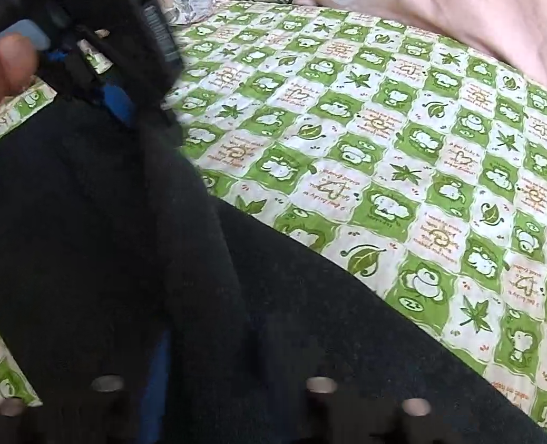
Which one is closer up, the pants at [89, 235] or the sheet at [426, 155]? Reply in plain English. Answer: The pants, by the look of it.
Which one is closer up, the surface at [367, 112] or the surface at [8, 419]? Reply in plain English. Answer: The surface at [8, 419], by the look of it.
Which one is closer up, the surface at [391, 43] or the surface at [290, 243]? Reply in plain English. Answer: The surface at [290, 243], by the look of it.
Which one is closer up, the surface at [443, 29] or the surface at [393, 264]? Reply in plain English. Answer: The surface at [393, 264], by the look of it.
